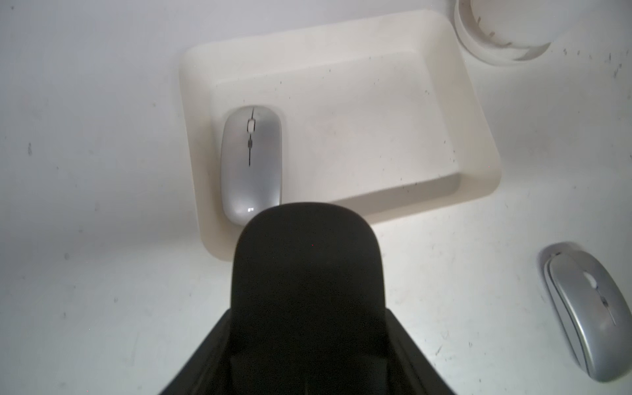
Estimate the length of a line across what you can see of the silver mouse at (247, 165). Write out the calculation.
Actual span: about 5.5 cm
Endpoints: (220, 165), (281, 165)
Span in the image = 281 - 220 = 61 px
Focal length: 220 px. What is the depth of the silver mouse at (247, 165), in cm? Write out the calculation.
Depth = focal length * actual span / span in the image = 220 * 5.5 / 61 = 19.8 cm
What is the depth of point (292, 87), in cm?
24.7
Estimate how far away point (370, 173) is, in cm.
23.5
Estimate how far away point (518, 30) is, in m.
0.213
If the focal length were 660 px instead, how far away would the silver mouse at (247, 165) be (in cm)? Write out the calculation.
Depth = focal length * actual span / span in the image = 660 * 5.5 / 61 = 59.5 cm
